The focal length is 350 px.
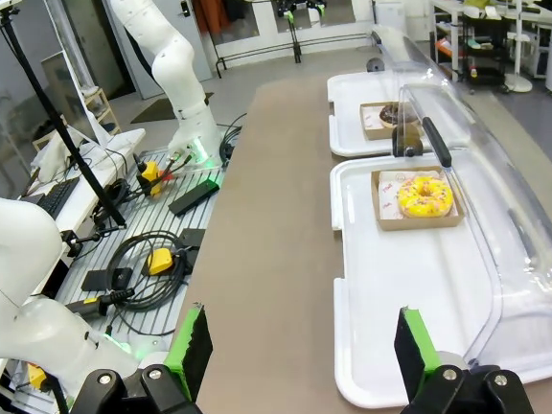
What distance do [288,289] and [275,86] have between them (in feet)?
2.721

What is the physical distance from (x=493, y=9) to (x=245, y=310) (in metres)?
3.149

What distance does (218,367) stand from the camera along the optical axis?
0.428 meters

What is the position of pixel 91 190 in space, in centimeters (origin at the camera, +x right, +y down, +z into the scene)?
(-62.5, -6.1, 106.2)

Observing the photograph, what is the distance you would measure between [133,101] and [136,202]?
385.3 centimetres

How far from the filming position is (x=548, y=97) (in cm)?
241.7

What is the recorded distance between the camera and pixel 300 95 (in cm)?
102.4

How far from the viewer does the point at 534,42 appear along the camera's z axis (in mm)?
2384

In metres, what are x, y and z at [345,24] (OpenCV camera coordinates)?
(0.861, -2.325, 3.926)

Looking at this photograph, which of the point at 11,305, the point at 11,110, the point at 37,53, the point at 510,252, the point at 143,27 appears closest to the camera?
the point at 510,252

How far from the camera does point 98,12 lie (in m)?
4.037

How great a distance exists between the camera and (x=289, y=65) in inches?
152.84

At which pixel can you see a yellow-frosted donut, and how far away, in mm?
[424, 194], 536 mm

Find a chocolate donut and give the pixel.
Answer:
[389, 113]

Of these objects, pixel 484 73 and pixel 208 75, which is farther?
pixel 208 75

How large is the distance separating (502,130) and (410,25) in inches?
149.69

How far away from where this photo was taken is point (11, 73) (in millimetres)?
2549

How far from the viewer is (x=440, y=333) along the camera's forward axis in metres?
0.380
